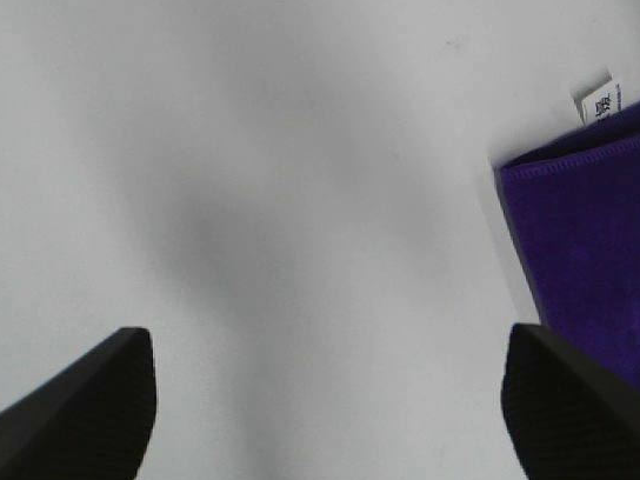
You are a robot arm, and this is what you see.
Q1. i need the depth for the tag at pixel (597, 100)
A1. The camera is 302 mm from the tag at pixel (597, 100).

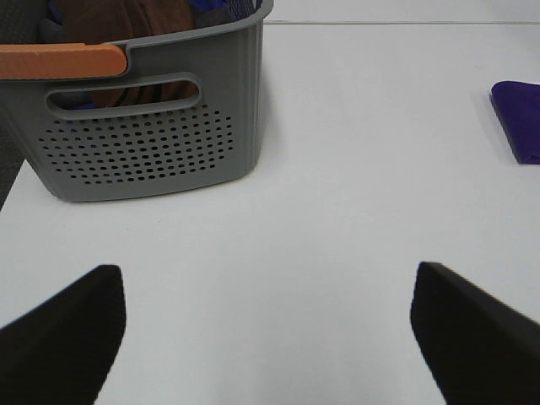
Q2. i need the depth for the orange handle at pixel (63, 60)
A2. The camera is 284 mm from the orange handle at pixel (63, 60).

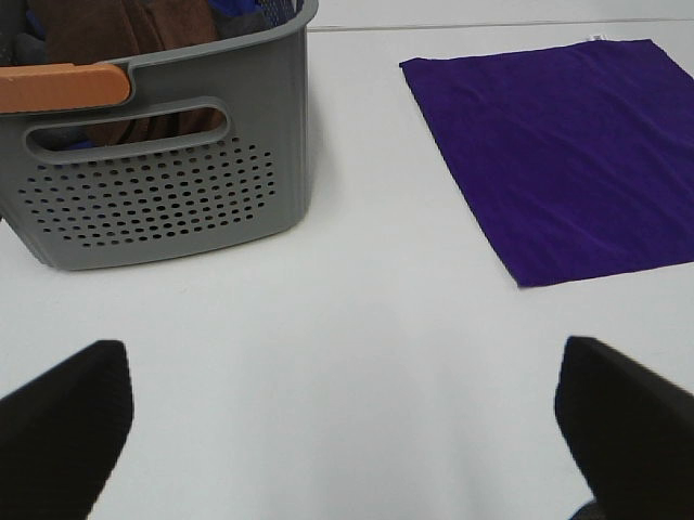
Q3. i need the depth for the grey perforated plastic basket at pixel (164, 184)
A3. The camera is 375 mm from the grey perforated plastic basket at pixel (164, 184).

